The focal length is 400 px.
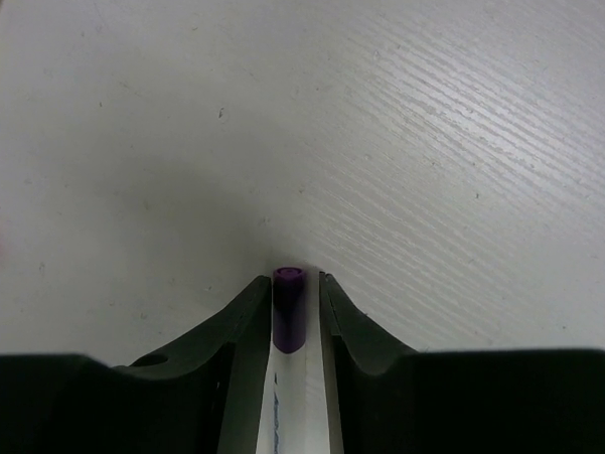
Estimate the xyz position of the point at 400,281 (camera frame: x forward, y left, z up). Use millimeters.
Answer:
(153, -38, -21)

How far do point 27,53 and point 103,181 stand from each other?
4.9cm

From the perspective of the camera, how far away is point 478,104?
0.138m

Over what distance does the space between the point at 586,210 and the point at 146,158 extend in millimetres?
163

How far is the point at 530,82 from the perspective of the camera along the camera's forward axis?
0.135 m

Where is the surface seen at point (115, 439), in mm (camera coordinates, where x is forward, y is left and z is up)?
(41, 20, -22)

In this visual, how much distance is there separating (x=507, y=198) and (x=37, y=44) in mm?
176

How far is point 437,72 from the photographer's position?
0.446 feet

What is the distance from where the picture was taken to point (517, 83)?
0.136 m

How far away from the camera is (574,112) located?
0.449 ft

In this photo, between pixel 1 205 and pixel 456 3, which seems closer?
pixel 456 3

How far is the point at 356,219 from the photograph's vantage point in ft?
0.487

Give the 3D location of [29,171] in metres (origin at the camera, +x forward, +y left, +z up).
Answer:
(0.148, 0.102, 0.021)

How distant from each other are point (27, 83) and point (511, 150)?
0.571ft

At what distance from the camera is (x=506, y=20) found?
131 millimetres

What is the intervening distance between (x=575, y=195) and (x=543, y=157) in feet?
0.064

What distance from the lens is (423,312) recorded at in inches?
6.12

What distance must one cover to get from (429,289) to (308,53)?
0.097 metres

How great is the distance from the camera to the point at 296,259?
0.500 feet
